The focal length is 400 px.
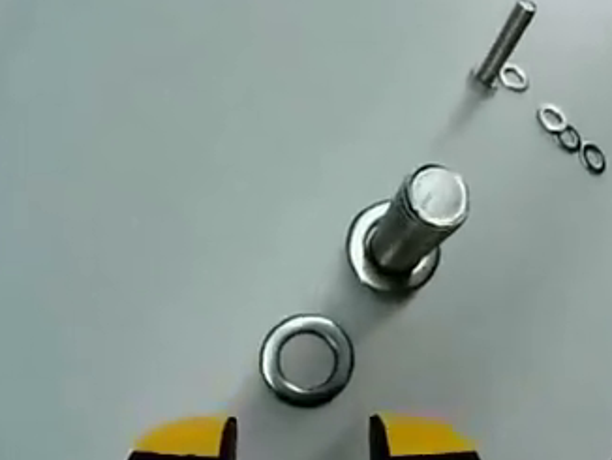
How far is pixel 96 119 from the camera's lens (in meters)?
0.18

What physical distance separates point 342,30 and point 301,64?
3.4 cm

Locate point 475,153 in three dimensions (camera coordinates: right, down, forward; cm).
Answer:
(8.1, -3.7, 17.5)

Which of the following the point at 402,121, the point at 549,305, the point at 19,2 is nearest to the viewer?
the point at 549,305

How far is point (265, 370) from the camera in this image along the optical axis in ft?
0.48

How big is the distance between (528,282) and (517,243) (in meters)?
0.02

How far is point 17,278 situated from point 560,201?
27.1 cm

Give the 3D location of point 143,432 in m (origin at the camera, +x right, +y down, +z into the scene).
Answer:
(-0.066, 0.083, 0.138)

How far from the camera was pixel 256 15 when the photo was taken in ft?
0.66

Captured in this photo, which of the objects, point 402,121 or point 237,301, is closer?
point 237,301

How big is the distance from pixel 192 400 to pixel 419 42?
0.21 metres

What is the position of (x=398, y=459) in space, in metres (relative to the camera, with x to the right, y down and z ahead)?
(0.021, 0.051, 0.076)

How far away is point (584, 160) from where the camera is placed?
0.18 m

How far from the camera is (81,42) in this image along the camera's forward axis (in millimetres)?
200

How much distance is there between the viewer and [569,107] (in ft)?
0.61

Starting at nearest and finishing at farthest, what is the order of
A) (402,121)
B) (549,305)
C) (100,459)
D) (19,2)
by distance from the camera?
(100,459) → (549,305) → (402,121) → (19,2)

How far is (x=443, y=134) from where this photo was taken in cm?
17.8

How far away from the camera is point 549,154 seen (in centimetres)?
17.6

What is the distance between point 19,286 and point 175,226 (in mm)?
88

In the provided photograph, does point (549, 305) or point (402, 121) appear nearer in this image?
point (549, 305)

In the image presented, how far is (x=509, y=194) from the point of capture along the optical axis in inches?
6.66

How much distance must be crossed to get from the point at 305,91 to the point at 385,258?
97 mm

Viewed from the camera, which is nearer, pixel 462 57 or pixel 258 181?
pixel 258 181
